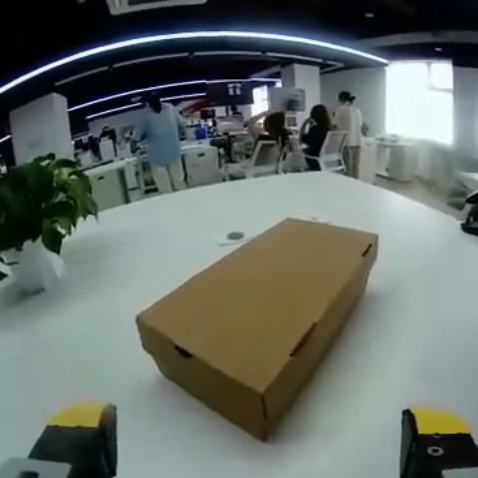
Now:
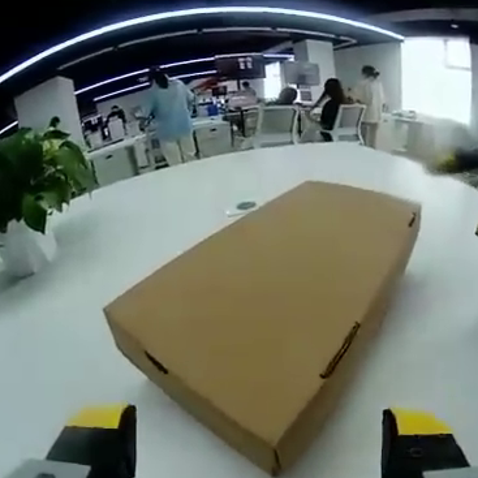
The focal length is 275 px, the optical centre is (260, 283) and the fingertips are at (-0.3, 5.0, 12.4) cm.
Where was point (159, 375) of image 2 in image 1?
[179, 363]
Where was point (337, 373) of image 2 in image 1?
[302, 354]
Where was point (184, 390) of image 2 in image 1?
[201, 368]
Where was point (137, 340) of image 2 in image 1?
[168, 337]
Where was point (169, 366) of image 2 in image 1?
[194, 351]
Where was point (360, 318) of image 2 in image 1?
[317, 319]
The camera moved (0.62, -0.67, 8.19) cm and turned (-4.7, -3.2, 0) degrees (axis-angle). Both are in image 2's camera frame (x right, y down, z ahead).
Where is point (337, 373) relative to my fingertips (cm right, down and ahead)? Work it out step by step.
Match in image 1: (302, 354)
Lens distortion: small
Corrected for the turn = (302, 354) rotated by (4.7, 3.2, 0) degrees = (317, 331)
Disparity in y = 331 - 373 = -42 px
Pixels from centre = 331 - 283 = 48 px
Depth = (focal length * move down - pixels from centre * move ahead) / disparity = (275 * (-0.67) - 48 * 8.19) / (-42) = (-184.25 - 393.12) / (-42) = -577.37 / (-42) = 13.7 cm
Right of the camera: about 4.1 cm
Down from the camera: about 4.8 cm
Offset = (right, down, depth) - fingertips = (4.1, 4.8, 13.7) - (-0.3, 5.0, 12.4) = (4.4, -0.2, 1.3) cm
Between the fingers? maybe
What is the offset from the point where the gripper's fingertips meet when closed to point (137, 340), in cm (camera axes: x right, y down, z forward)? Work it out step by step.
Match in image 1: (168, 337)
Lens distortion: significant, but it mostly cancels in the depth
Corrected for the turn = (168, 337) rotated by (4.7, 3.2, 0) degrees = (186, 313)
Disparity in x = 186 - 137 = 49 px
Pixels from centre = 186 - 260 = -74 px
Depth = (focal length * move right - pixels from centre * move ahead) / disparity = (275 * 0.62 - (-74) * 8.19) / 49 = (170.5 - (-606.06)) / 49 = 776.56 / 49 = 15.8 cm
Right of the camera: about -7.7 cm
Down from the camera: about 3.6 cm
Offset = (right, down, depth) - fingertips = (-7.7, 3.6, 15.8) - (-0.3, 5.0, 12.4) = (-7.4, -1.4, 3.4) cm
Between the fingers? no
